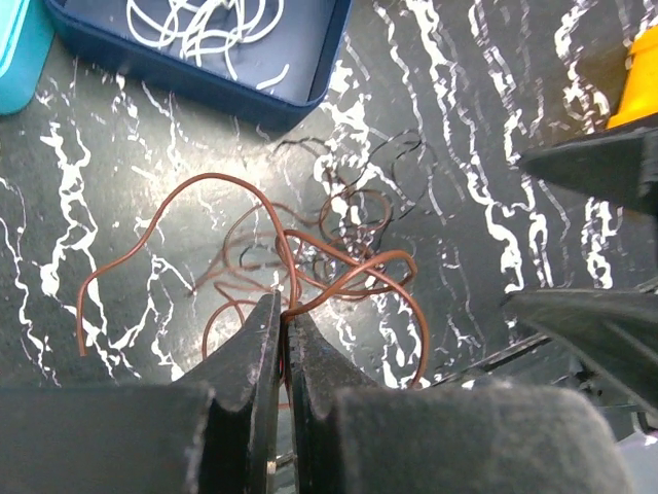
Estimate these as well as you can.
Question: camera to the point at (368,116) distance pls
(in millimetres)
Answer: 377 millimetres.

Question: Say the depth of the point at (132,68). (in millimetres)
Answer: 291 millimetres.

Question: Compared to the point at (328,102), how much farther from the lens is the point at (521,215)? (in millimetres)
Answer: 72 millimetres.

Question: From this vantage point, how far off is the point at (162,287)? (in millimetres)
Answer: 313 millimetres.

